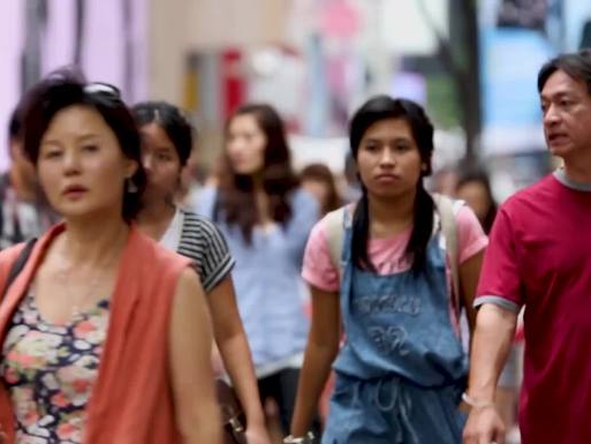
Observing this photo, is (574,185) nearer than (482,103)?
Yes

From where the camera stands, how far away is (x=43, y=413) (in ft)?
35.6

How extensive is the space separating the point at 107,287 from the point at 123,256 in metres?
0.09

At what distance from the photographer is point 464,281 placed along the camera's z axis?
1491 cm

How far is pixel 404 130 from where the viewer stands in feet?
49.5

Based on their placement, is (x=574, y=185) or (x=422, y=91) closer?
(x=574, y=185)

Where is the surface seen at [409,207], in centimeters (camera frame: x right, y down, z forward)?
(41, -5, 1506)

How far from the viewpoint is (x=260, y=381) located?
18547mm

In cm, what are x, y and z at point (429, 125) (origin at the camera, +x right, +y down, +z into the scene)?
(49, -36, 1523)

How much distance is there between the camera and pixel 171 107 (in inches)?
596

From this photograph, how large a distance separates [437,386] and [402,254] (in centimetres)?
51

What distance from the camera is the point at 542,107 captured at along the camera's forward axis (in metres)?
13.0

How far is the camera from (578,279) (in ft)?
41.0

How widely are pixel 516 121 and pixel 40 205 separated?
44.4 meters

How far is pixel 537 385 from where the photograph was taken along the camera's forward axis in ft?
42.0

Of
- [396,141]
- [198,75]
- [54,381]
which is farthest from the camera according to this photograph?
[198,75]

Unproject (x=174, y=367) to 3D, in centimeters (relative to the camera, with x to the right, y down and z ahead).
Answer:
(-31, 38, 1077)

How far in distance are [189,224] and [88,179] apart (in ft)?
11.7

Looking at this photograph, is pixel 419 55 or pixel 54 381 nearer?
pixel 54 381

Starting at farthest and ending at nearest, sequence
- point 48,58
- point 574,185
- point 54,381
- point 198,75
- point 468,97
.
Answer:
point 198,75 → point 468,97 → point 48,58 → point 574,185 → point 54,381

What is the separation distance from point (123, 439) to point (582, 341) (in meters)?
2.29

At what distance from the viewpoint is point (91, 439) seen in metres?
10.7

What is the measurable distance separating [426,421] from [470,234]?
73 cm
